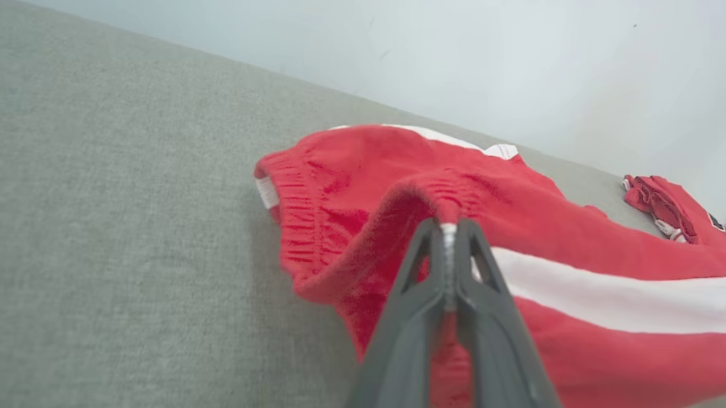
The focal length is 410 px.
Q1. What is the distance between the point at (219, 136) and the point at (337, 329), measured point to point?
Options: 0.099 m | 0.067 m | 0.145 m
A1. 0.145 m

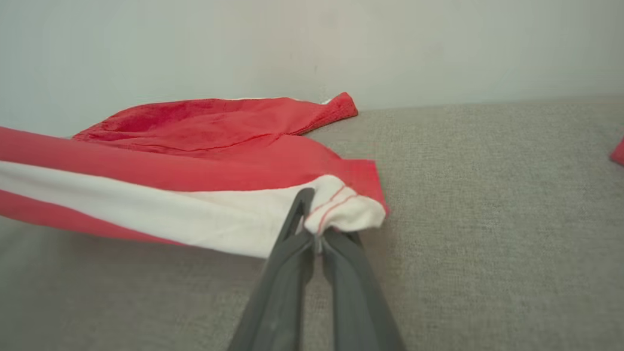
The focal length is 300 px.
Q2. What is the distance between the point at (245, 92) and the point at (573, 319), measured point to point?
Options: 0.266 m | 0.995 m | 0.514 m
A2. 0.514 m

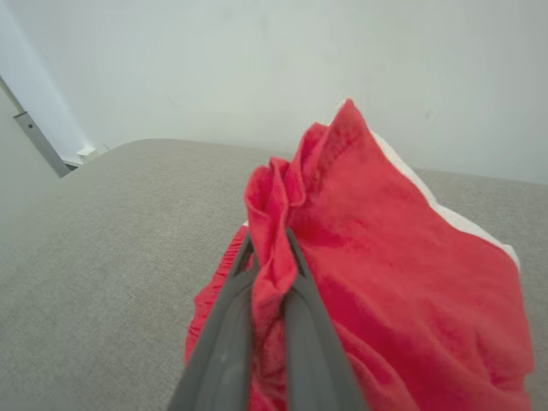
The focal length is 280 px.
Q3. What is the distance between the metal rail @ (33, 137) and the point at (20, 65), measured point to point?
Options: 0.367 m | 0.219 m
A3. 0.219 m

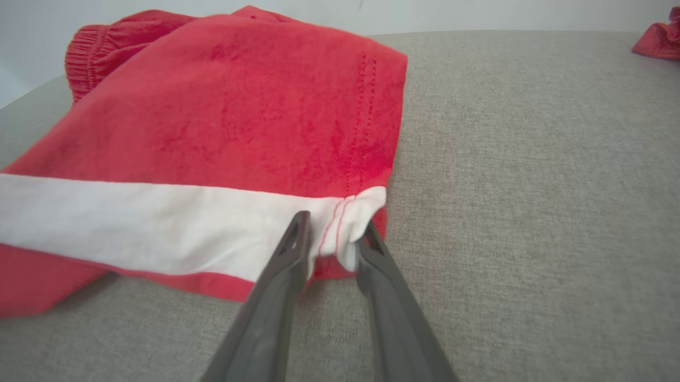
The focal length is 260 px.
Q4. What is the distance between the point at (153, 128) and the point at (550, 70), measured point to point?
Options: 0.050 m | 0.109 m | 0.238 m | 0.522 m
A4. 0.238 m

